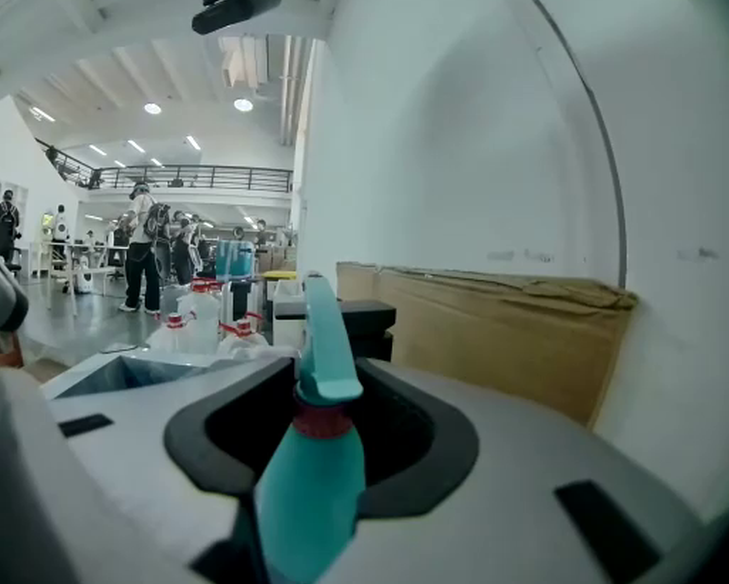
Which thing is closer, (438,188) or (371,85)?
(438,188)

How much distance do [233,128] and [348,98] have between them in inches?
234.10

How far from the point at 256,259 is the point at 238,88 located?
4844mm

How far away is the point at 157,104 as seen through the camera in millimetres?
2678

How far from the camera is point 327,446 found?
0.094 meters

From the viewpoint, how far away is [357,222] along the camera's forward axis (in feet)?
1.711

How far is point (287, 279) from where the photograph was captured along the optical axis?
6.993ft

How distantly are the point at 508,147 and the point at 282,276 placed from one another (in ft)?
7.271

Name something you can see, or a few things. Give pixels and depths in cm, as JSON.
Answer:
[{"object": "cardboard panel", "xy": [500, 324], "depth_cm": 15.1}, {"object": "red collar", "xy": [321, 422], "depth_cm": 9.4}]

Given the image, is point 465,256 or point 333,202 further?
point 333,202

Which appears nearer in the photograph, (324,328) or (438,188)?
(324,328)

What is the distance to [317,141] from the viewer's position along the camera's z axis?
122.2cm

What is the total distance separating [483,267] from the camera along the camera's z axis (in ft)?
0.643

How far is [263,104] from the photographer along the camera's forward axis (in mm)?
3744

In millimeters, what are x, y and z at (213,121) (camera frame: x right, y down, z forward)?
(-3837, -4402, 3654)

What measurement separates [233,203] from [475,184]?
6.468m

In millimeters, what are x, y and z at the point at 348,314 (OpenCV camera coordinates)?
(-12, 19, 174)

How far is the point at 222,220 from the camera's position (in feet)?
16.820
